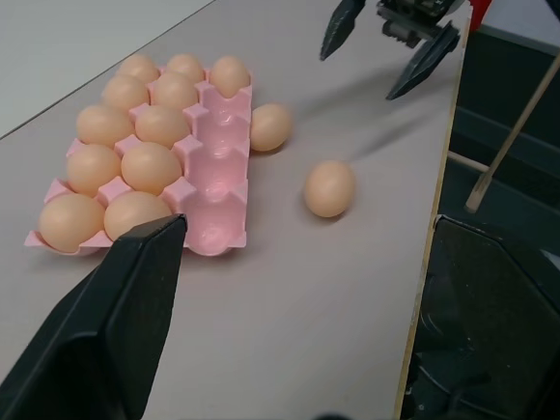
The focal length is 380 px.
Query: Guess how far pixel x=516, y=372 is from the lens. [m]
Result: 0.071 metres
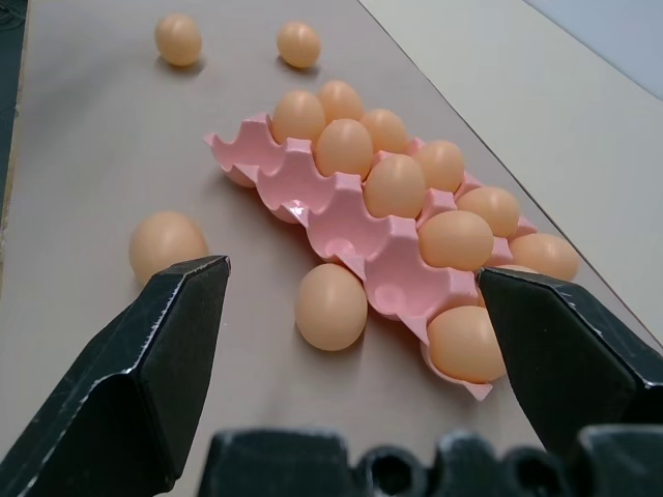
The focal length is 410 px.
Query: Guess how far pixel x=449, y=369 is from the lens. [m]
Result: 0.202 metres
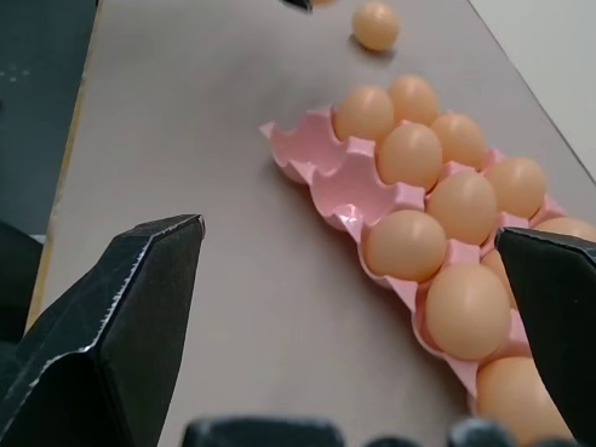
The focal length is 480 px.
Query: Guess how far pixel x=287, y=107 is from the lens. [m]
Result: 0.359 metres
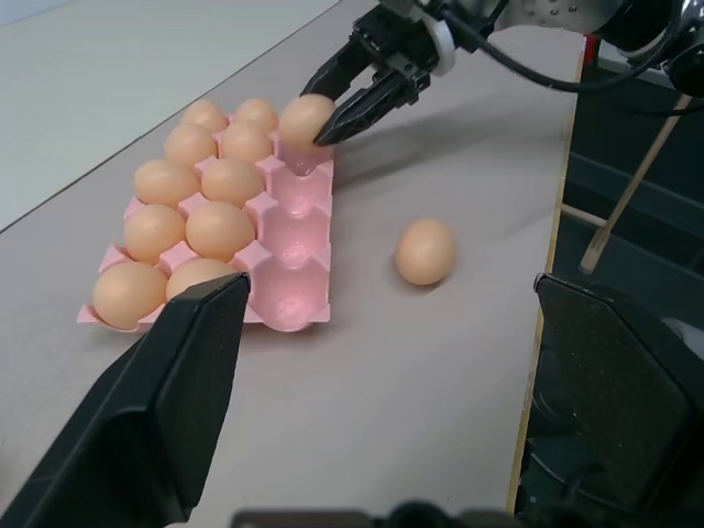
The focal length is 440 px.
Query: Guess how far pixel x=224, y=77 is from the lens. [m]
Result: 0.496 metres
